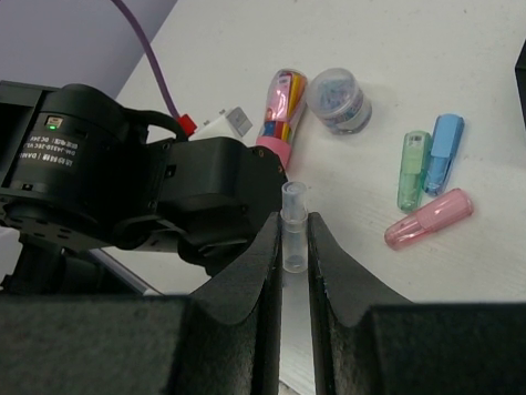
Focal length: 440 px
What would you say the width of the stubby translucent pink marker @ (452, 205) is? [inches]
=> about 1.0 inches
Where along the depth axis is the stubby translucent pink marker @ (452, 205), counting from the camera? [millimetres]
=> about 396 millimetres
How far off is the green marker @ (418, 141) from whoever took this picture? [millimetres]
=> about 444 millimetres
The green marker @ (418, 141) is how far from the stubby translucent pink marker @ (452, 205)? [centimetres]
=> about 7.9 centimetres
